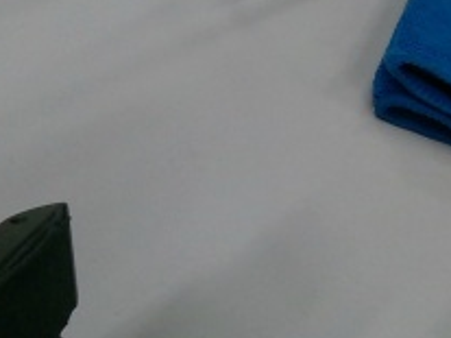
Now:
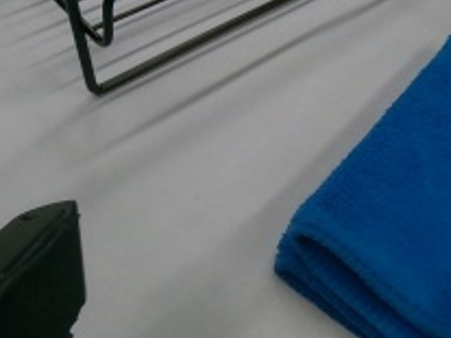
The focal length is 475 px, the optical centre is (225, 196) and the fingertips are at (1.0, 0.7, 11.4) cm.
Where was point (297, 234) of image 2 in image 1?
[398, 64]
